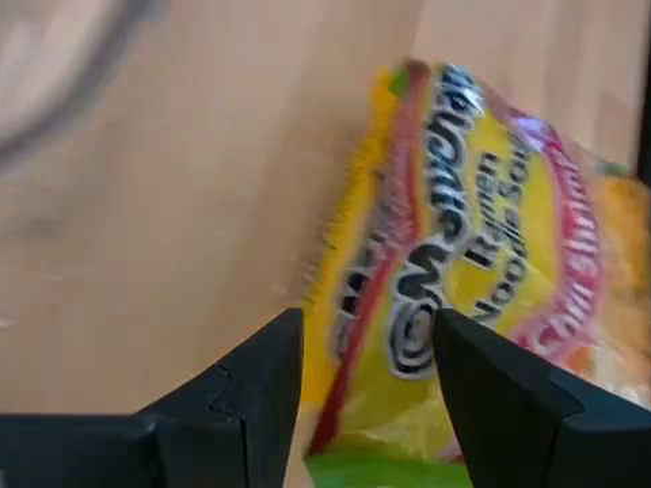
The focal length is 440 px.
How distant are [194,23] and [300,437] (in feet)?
0.54

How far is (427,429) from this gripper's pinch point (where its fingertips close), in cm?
3.4

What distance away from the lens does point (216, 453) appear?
0.157ft

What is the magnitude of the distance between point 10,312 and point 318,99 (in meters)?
0.14

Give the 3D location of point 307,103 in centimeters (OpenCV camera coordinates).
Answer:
(-0.8, -6.0, 18.9)

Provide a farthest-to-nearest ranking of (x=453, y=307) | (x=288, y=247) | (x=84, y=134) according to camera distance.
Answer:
1. (x=288, y=247)
2. (x=84, y=134)
3. (x=453, y=307)

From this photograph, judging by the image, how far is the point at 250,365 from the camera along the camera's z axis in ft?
0.24

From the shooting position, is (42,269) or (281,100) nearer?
(42,269)

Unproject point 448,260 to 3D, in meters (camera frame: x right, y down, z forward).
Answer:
(0.033, 0.005, 0.118)

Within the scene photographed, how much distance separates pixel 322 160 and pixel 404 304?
0.09 m

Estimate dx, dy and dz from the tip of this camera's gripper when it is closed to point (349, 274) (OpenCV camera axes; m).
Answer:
(-0.003, -0.011, 0.020)

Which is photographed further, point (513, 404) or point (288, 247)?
point (288, 247)

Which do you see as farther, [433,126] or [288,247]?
[288,247]

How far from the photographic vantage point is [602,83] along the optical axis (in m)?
0.29

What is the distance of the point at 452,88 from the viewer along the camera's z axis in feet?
0.44

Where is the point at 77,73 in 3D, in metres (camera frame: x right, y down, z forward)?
(-0.084, -0.058, 0.148)

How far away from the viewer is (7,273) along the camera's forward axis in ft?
0.43

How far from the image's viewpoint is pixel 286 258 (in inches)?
6.90

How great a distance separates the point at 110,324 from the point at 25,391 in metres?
0.03

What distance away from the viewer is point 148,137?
15.6 centimetres

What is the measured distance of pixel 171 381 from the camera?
14.9cm

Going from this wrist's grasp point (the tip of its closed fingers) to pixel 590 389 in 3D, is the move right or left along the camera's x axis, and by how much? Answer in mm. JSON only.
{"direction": "right", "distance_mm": 30}

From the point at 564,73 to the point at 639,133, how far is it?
0.269 ft

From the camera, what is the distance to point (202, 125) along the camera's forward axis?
0.546 feet

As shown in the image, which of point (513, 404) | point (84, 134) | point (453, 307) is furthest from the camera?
point (84, 134)

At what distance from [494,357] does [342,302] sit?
0.06 metres

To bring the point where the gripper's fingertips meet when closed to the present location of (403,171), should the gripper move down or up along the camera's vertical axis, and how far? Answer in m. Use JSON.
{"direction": "up", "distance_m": 0.041}
